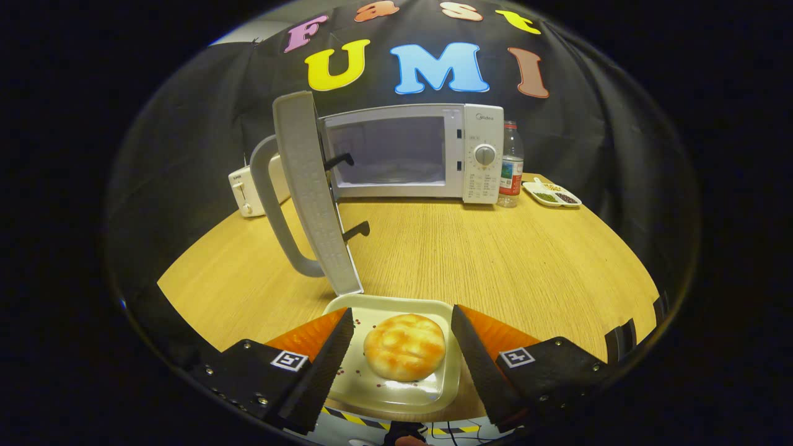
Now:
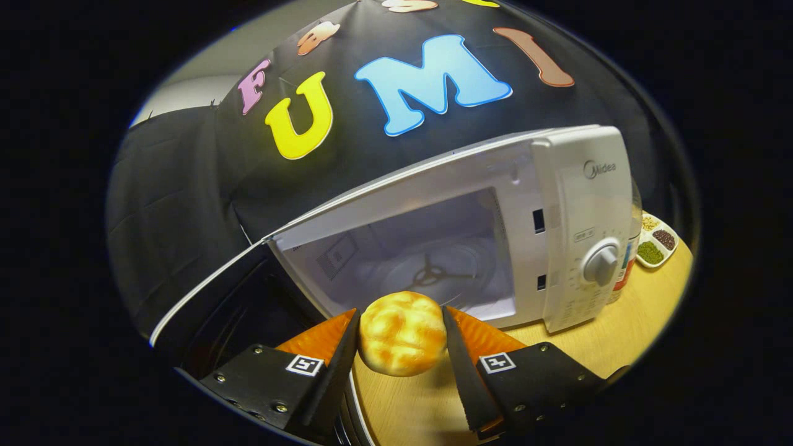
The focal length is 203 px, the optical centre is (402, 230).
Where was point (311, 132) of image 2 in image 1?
[342, 76]
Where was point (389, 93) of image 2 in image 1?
[408, 68]
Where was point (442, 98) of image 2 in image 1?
[441, 81]
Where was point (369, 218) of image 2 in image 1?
[391, 118]
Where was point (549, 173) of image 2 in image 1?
[464, 115]
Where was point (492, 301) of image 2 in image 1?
[432, 181]
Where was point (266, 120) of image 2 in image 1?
[306, 60]
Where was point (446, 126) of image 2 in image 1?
[436, 97]
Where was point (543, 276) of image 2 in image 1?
[459, 162]
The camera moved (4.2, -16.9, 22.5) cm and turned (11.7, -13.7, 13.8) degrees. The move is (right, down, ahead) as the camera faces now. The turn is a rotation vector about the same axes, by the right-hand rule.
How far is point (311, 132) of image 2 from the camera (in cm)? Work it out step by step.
Same point in image 1: (342, 76)
Lens distortion: too large to triangulate
Estimated depth: about 51.8 cm
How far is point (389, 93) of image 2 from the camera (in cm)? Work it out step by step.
Same point in image 1: (408, 68)
Lens distortion: too large to triangulate
Estimated depth: about 41.0 cm
